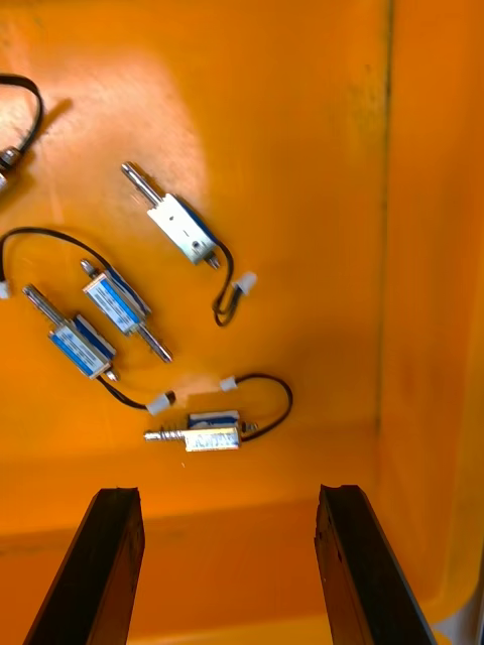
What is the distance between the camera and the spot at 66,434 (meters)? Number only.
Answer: 0.219
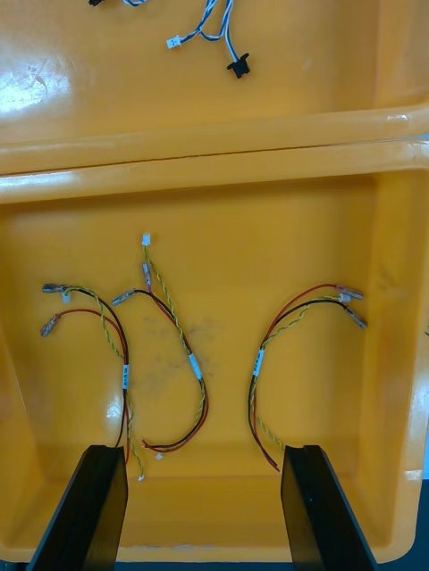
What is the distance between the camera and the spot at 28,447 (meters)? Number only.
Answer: 0.326
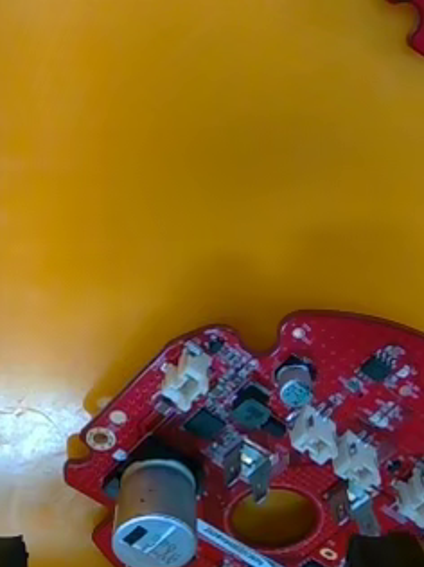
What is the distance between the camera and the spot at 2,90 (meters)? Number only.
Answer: 0.119
